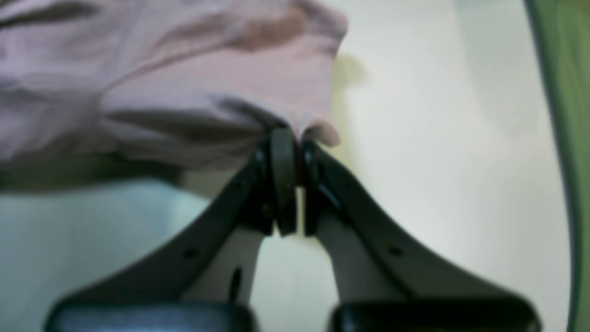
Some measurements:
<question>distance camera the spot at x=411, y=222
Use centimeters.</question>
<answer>21.8 cm</answer>
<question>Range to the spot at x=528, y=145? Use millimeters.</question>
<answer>255 mm</answer>
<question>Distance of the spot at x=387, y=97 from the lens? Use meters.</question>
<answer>0.247 m</answer>
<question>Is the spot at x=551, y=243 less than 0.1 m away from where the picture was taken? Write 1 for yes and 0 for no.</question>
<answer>0</answer>
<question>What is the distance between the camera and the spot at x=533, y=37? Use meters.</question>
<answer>0.296 m</answer>
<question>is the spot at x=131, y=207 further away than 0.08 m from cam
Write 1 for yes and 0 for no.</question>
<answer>1</answer>
